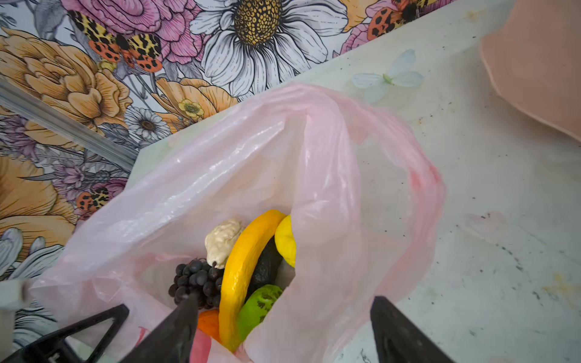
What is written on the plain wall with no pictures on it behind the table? The wall isn't plain; it is covered with a pattern of large flowers, and no writing is visible on it.
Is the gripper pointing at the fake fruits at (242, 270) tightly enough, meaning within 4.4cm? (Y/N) N
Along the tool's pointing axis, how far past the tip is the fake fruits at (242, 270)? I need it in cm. 10.3cm
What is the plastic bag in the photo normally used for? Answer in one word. Carrying
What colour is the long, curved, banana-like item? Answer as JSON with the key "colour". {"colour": "yellow"}
